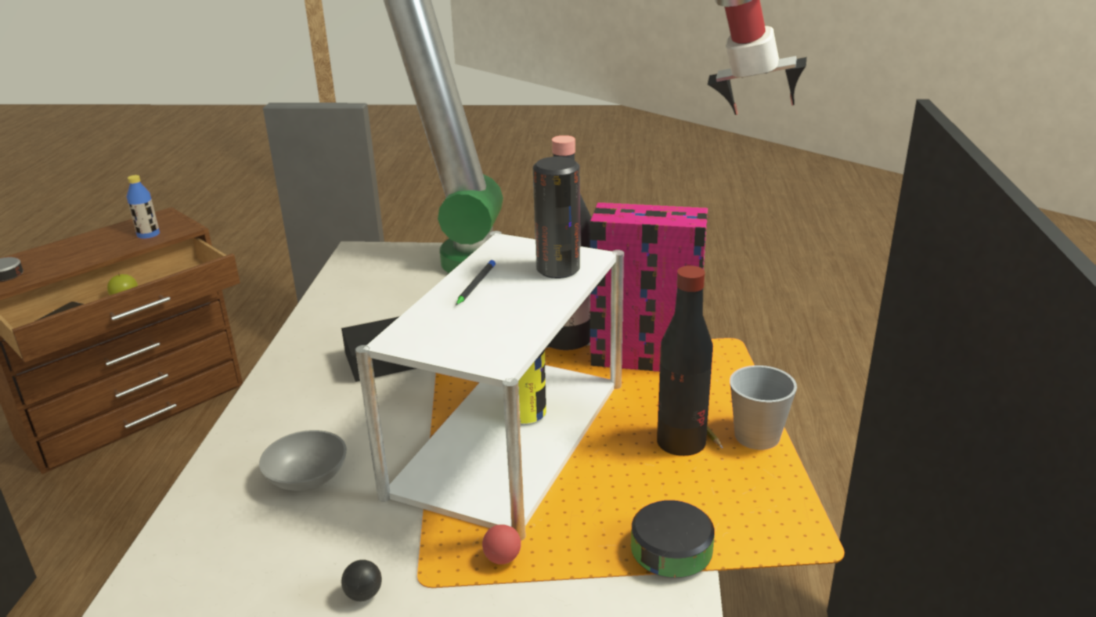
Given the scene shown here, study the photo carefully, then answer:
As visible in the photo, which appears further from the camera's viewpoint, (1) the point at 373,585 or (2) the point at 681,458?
(2) the point at 681,458

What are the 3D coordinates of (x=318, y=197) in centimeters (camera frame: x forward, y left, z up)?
(267.8, 68.3, 32.9)

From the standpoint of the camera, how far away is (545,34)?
5.729 metres

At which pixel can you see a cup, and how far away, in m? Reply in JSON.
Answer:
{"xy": [757, 414], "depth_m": 1.049}

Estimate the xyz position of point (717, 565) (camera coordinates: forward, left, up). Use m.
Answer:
(0.919, -0.173, -0.262)

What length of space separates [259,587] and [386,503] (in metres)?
0.165

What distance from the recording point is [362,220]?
2701mm

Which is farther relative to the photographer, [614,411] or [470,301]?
[614,411]

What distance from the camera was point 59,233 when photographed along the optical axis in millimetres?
3963

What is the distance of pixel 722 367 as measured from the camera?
4.078 feet

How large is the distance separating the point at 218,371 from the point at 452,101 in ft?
5.575

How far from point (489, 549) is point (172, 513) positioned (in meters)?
0.377

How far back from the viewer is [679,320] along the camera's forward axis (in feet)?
3.301

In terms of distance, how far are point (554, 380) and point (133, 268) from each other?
179.0 cm

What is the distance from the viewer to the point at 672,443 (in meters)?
1.071

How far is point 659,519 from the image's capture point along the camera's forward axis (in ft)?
3.050

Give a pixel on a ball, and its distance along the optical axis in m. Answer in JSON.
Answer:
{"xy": [361, 580], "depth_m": 0.870}

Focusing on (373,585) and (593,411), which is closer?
(373,585)

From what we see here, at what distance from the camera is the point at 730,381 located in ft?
3.520
